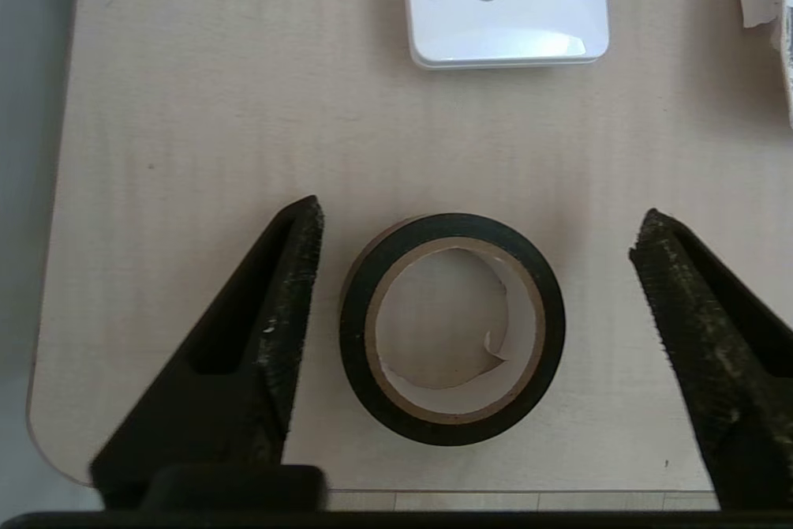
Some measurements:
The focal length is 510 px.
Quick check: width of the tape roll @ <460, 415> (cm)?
about 5.5 cm

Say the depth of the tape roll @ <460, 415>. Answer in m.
about 0.126 m

